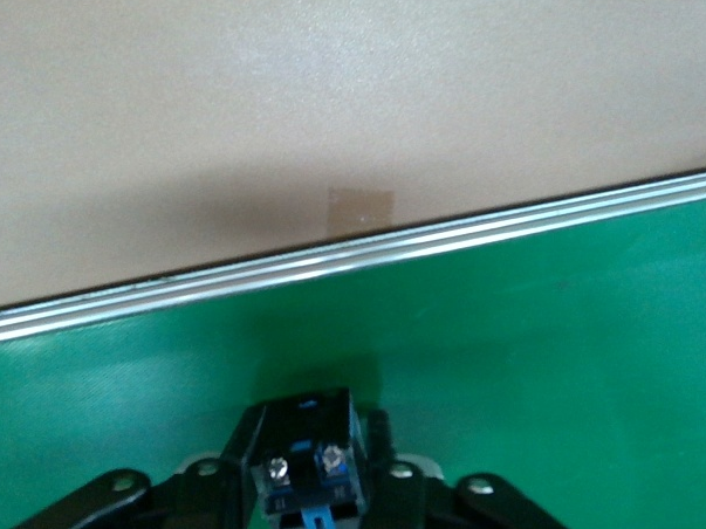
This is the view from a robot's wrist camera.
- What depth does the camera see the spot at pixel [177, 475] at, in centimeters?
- 11.6 centimeters.
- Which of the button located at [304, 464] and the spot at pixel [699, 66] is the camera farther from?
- The spot at pixel [699, 66].
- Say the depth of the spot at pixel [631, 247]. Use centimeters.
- 15.3 centimeters.
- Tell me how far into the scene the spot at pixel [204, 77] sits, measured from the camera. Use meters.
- 0.185 meters.
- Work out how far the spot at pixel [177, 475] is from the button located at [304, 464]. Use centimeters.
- 3.4 centimeters.
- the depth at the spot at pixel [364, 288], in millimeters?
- 153 millimeters.
